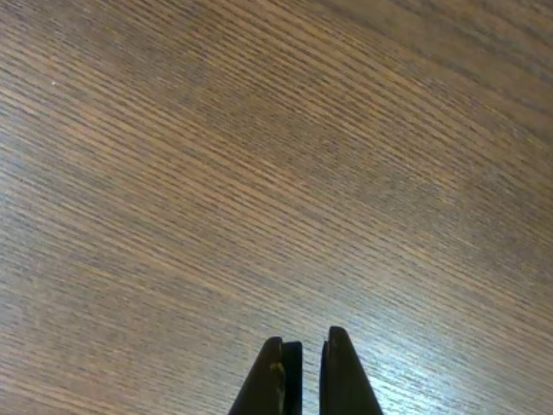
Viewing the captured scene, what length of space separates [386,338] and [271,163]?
82mm

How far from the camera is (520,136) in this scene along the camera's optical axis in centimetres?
15.7

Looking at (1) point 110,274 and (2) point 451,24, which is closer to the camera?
(2) point 451,24

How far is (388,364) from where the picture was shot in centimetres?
18.2

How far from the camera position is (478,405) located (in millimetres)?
190

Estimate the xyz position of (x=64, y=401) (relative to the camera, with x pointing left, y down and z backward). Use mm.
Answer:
(80, 74, -180)

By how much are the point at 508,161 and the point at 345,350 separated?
11.2cm

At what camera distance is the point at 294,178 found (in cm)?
15.8

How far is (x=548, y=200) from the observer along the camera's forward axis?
0.164 meters

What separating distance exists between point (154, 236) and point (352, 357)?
3.96 inches

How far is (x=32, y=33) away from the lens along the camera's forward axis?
0.463ft

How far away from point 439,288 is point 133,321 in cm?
11.4

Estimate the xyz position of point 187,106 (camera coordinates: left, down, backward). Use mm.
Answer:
(28, -33, -149)

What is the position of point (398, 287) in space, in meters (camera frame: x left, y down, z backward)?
(-0.046, 0.030, -0.172)

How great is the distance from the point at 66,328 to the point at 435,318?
5.41 inches

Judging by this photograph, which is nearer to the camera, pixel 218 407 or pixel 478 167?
pixel 478 167

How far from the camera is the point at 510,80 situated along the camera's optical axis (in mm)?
151

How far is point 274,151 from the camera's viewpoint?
15.5 centimetres

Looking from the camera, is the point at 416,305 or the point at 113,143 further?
the point at 416,305

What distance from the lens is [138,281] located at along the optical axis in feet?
0.547
